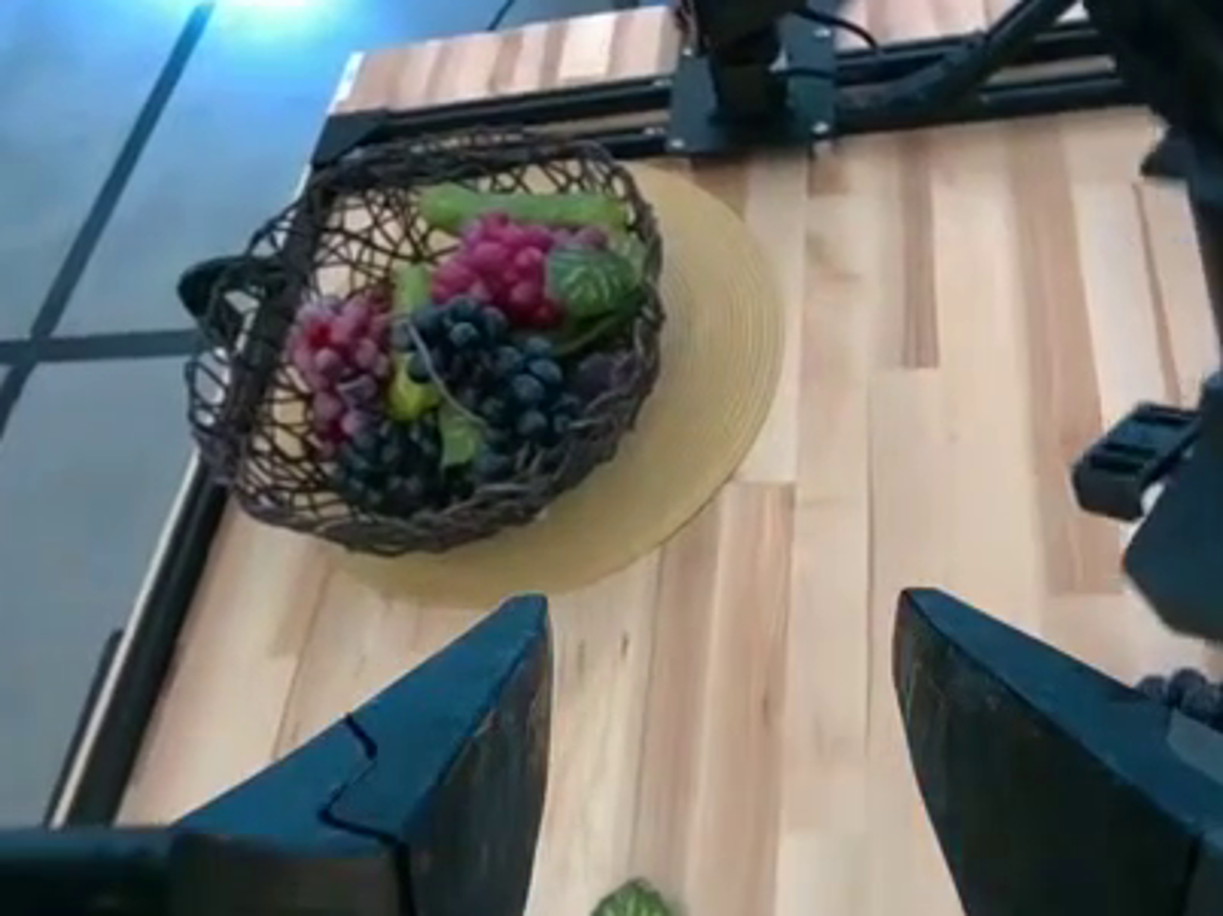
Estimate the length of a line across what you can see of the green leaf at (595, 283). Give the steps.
Real size ≈ 5.6 cm
Edges: (549, 283), (640, 283)
Apparent size = 640 - 549 = 91 px
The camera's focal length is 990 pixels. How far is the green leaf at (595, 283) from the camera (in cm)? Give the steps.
Depth = focal length · real size / apparent size = 990 · 5.6 / 91 = 60.9 cm
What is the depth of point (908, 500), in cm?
57.8
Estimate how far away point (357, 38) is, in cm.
252.8
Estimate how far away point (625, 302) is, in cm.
60.4
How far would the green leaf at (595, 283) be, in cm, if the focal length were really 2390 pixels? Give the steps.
Depth = focal length · real size / apparent size = 2390 · 5.6 / 91 = 147.1 cm
